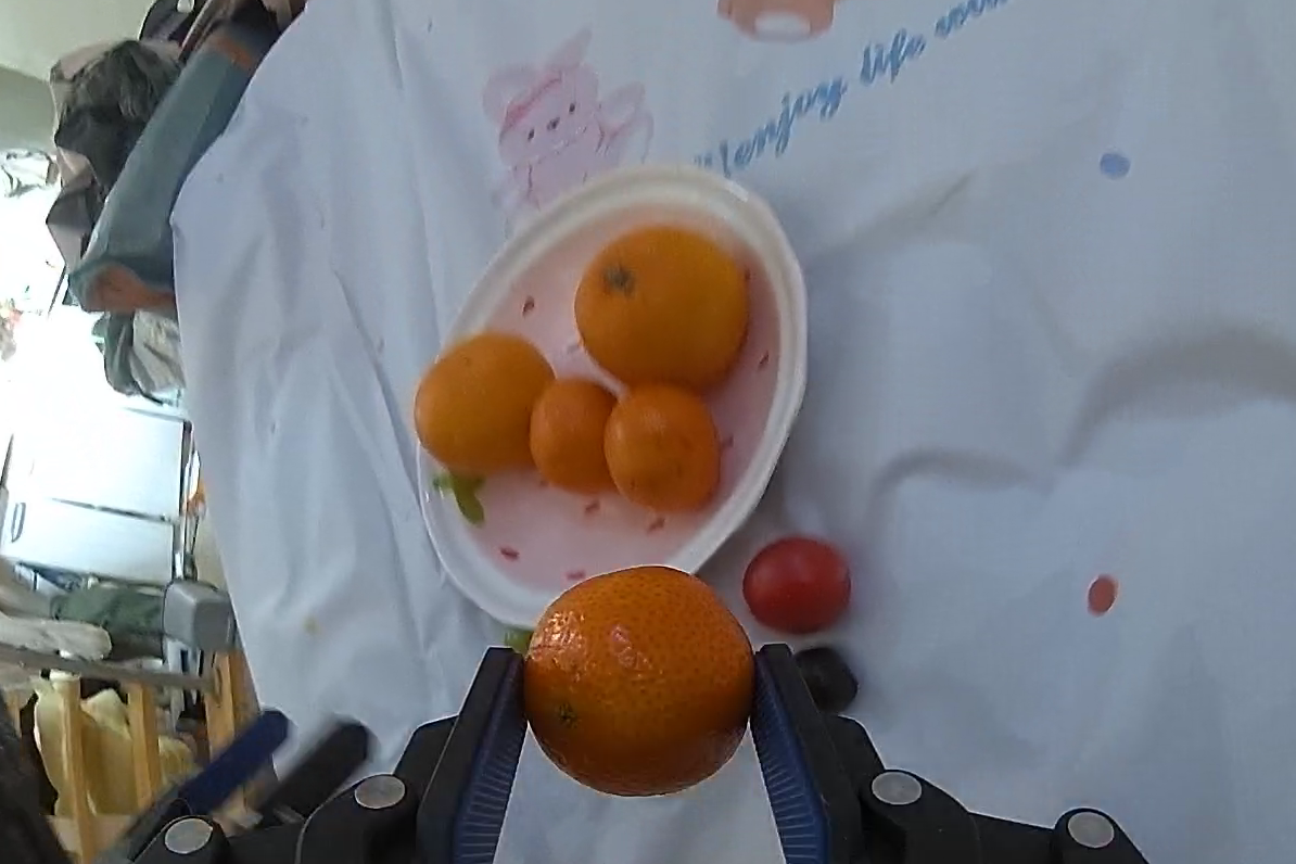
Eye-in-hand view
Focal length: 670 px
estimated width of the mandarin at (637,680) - 4 cm
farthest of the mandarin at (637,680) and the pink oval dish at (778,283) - The pink oval dish
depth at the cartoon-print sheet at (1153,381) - 15 cm
